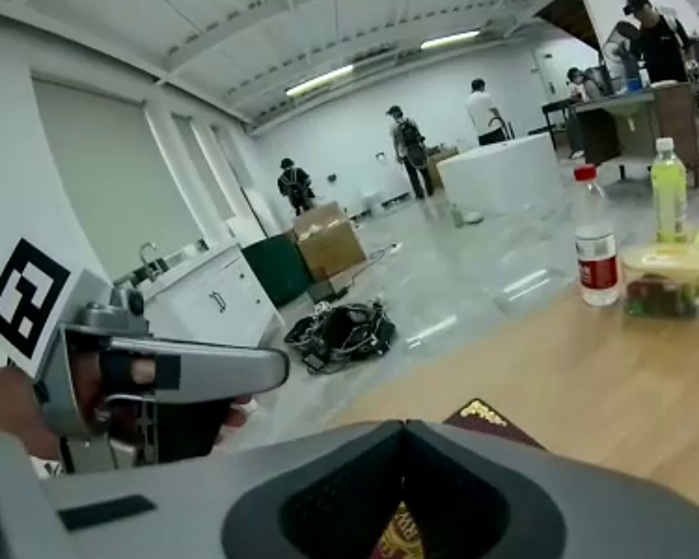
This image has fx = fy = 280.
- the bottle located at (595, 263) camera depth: 32 cm
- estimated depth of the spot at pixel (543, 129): 440 cm
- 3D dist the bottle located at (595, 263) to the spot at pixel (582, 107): 215 cm
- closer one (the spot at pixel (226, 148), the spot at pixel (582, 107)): the spot at pixel (582, 107)
